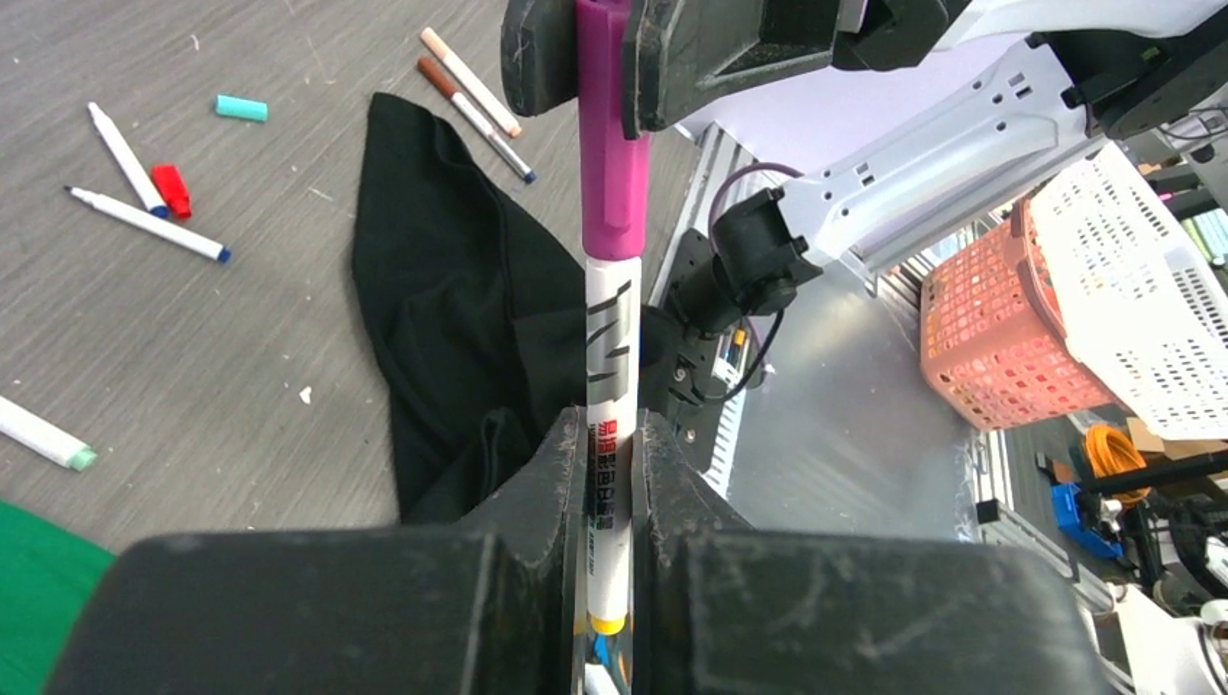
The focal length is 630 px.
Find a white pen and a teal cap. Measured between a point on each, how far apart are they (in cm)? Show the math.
White pen: pixel (151, 199), depth ≈ 36.8 cm
Teal cap: pixel (236, 107), depth ≈ 42.4 cm
Gap in the image plane ≈ 7.8 cm
Depth gap = 42.4 − 36.8 = 5.6 cm
Straight-line distance = √(gap in the image plane² + depth gap²) = √(7.8² + 5.6²) = 9.6 cm
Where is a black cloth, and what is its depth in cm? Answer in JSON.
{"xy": [467, 275], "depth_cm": 46.2}
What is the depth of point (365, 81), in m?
0.506
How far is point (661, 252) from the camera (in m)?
0.629
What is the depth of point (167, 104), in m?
0.405
